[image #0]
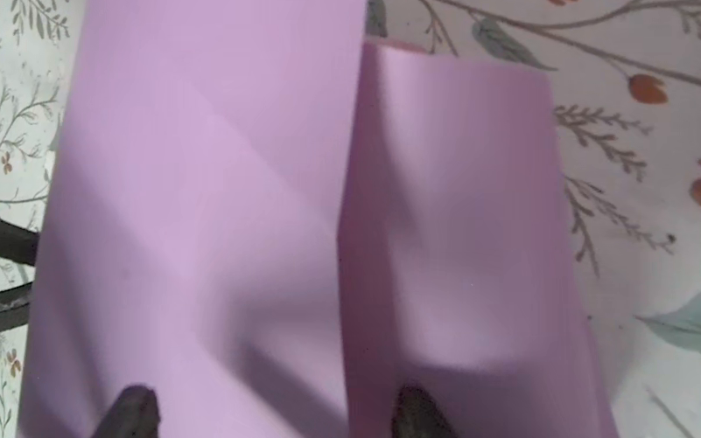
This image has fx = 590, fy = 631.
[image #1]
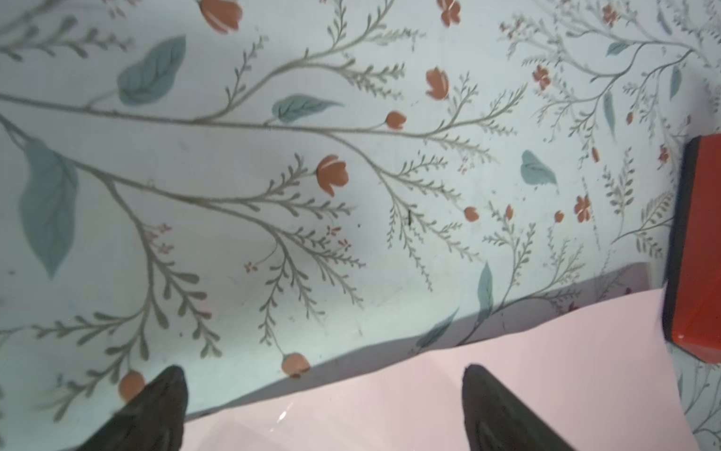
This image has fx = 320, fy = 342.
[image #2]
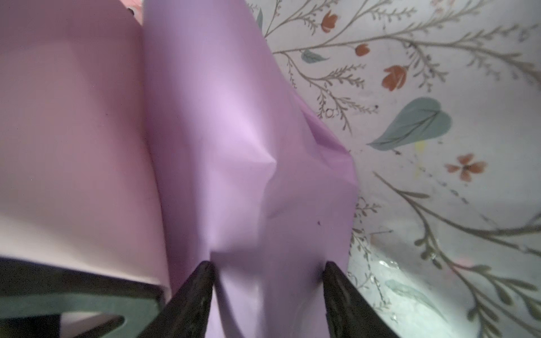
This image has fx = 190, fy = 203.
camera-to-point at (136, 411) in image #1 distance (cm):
6.6
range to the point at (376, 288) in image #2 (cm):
10.8
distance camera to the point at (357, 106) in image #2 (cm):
11.1
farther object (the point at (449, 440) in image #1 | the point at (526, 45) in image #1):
point at (526, 45) in image #1
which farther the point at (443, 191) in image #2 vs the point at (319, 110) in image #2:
point at (319, 110) in image #2
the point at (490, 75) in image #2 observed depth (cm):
7.4
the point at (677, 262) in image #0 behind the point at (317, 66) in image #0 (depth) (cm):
6.5
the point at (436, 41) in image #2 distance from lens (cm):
8.5
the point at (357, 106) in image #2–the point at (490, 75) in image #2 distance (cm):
5.1
